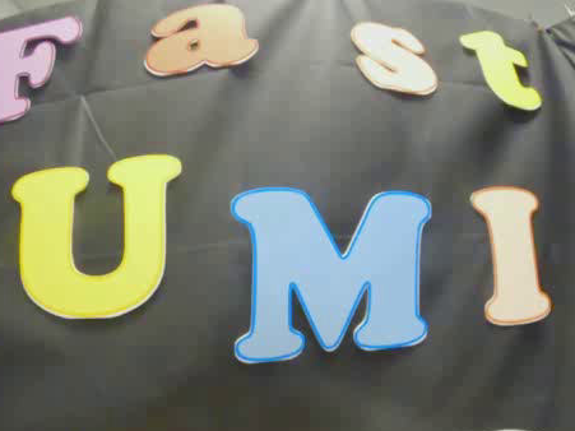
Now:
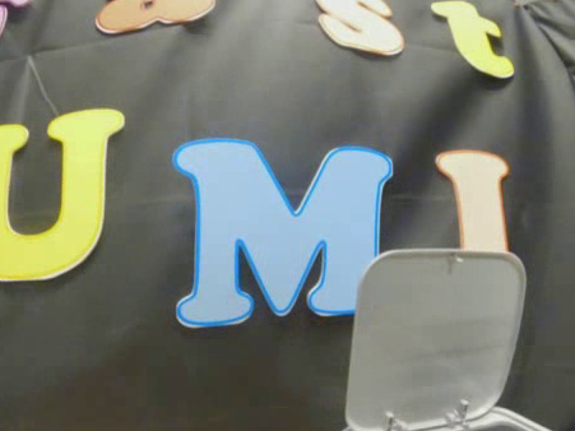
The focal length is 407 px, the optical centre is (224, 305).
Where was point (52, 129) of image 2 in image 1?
[112, 173]
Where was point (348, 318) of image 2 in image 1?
[391, 352]
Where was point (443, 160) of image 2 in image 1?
[477, 198]
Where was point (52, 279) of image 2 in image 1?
[116, 318]
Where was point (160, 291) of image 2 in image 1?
[218, 329]
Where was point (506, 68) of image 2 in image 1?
[534, 99]
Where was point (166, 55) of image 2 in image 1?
[215, 99]
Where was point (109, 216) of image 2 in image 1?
[169, 259]
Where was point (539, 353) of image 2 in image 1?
[569, 380]
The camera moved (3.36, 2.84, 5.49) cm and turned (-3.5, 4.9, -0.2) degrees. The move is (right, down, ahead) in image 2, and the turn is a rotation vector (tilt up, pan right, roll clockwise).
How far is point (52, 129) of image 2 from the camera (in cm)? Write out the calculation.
Match in image 1: (112, 173)
Lens distortion: too large to triangulate
Depth ~ 60.9 cm
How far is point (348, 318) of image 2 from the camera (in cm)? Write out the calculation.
Match in image 1: (391, 352)
Lens distortion: too large to triangulate
Depth ~ 67.8 cm
